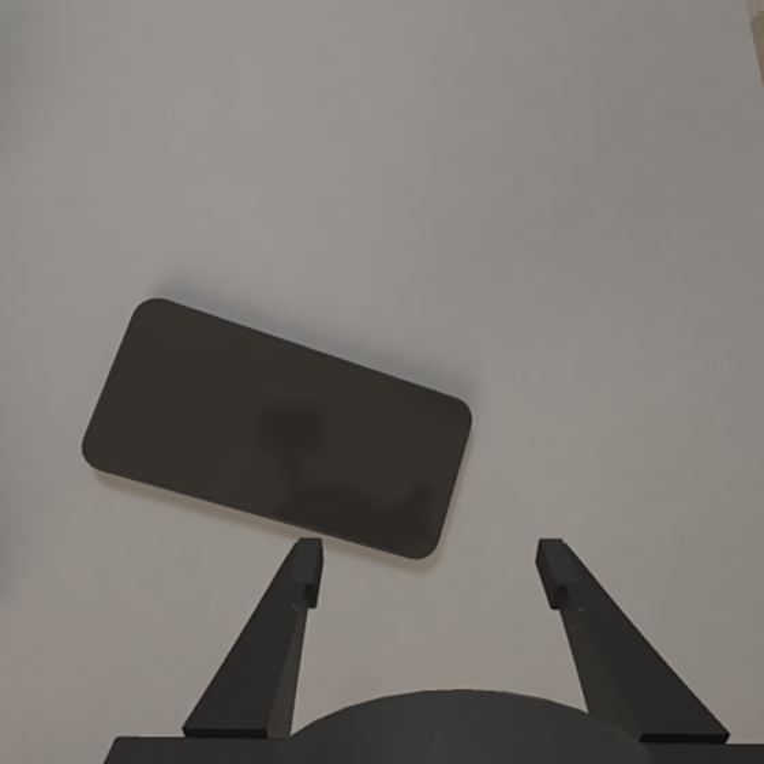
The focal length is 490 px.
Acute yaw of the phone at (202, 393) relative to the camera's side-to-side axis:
18°
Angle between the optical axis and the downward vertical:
11°
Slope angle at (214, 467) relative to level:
0°
